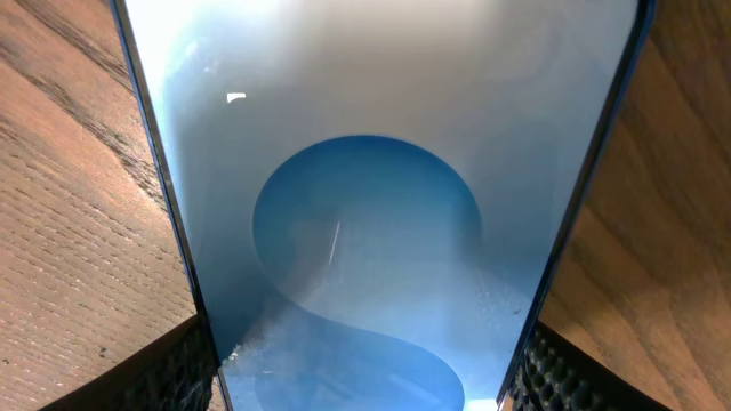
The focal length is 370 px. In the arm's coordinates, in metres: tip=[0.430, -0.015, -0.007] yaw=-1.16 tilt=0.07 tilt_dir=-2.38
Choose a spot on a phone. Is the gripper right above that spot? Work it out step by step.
Phone: pixel (379, 129)
Where the gripper would land: (364, 337)
Offset right in the image ≈ 0.002 m
Offset up in the image ≈ 0.057 m
Image right, in the arm's axes = (cos(yaw), sin(yaw)) = (cos(-1.16), sin(-1.16)) = (0.399, -0.917)
Image up, in the arm's axes = (-sin(yaw), cos(yaw)) = (0.917, 0.399)
Move = offset right × image right + offset up × image up = 0.002 × (0.399, -0.917) + 0.057 × (0.917, 0.399) = (0.053, 0.021) m
New position = tip + move = (0.430, -0.015) + (0.053, 0.021) = (0.483, 0.006) m
Distance to move = √(0.053² + 0.021²) = 0.057 m
Lined up (within 0.02 m)? 0.057 ≥ 0.02, so no
